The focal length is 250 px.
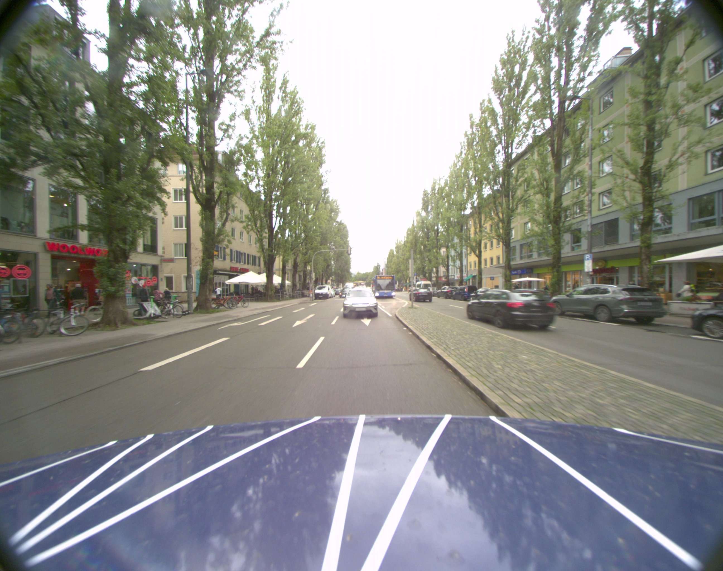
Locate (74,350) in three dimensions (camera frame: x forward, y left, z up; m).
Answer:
(7.23, 8.22, -1.77)

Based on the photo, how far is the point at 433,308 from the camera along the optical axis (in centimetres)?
1848

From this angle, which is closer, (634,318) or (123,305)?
(634,318)

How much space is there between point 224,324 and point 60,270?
1611cm

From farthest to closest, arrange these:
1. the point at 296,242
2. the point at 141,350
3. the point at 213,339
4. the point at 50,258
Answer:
the point at 296,242
the point at 50,258
the point at 213,339
the point at 141,350

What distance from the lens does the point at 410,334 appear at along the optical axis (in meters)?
8.42

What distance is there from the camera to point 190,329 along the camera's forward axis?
35.9 ft

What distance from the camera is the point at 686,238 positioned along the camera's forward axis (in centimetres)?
1523

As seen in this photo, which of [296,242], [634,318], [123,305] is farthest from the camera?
[296,242]

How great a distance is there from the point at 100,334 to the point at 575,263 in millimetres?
35584

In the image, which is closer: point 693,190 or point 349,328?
point 349,328

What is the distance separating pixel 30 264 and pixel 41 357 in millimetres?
12377

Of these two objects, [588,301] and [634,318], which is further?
[588,301]

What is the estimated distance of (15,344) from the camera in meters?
7.31

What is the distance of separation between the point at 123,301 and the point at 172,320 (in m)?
2.62

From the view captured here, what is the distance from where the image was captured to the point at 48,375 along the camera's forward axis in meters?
5.50

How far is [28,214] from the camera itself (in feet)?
45.6

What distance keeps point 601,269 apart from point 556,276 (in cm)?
570

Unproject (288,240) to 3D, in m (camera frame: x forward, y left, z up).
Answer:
(28.06, 8.22, 5.27)

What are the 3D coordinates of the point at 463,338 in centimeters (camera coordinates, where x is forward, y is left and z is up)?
(730, -289, -143)

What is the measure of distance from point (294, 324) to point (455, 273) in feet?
184

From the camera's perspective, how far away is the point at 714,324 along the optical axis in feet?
24.4

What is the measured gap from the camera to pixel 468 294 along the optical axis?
27.0m
